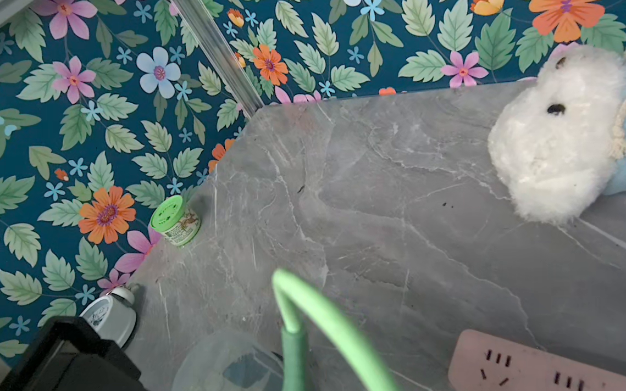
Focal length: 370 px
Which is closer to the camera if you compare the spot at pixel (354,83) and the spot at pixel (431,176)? The spot at pixel (431,176).
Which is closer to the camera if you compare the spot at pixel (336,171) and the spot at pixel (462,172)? The spot at pixel (462,172).
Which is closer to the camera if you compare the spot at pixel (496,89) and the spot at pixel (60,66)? The spot at pixel (496,89).
